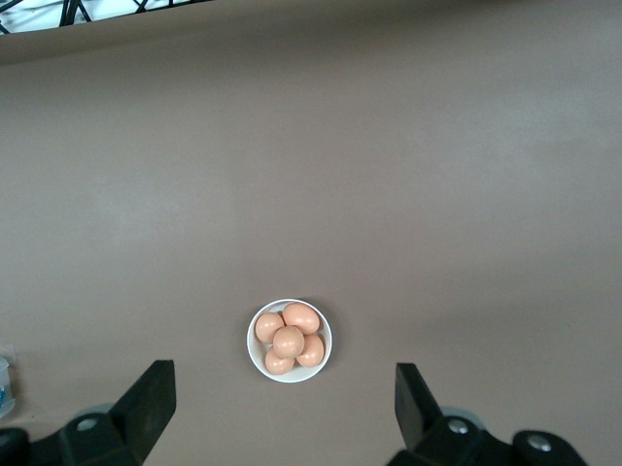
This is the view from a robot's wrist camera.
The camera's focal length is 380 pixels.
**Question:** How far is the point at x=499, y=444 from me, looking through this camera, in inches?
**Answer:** 4.1

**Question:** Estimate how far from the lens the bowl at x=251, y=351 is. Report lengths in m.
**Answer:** 0.529

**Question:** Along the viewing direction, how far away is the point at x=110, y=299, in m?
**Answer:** 0.574

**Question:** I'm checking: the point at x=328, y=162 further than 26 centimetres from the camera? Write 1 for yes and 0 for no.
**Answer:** 1

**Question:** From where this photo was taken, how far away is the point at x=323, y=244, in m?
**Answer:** 0.568

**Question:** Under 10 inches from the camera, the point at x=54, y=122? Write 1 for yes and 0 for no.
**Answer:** 0

